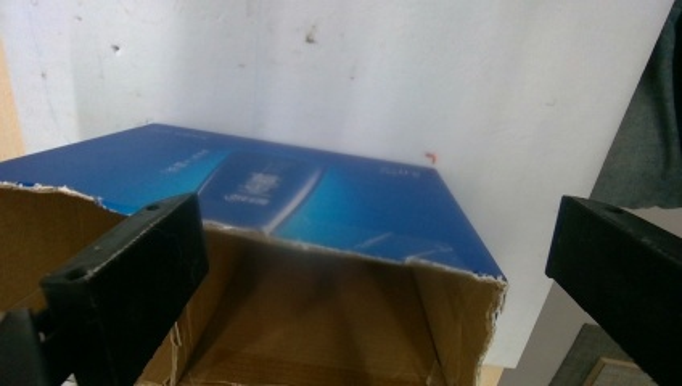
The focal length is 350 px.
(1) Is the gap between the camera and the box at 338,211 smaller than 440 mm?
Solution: yes
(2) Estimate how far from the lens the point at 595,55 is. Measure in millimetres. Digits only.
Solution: 264
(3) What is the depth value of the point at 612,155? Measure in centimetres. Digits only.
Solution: 37.2
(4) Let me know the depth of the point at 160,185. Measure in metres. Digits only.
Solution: 0.174
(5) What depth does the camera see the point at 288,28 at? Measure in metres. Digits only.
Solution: 0.265
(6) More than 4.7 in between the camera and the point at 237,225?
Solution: yes
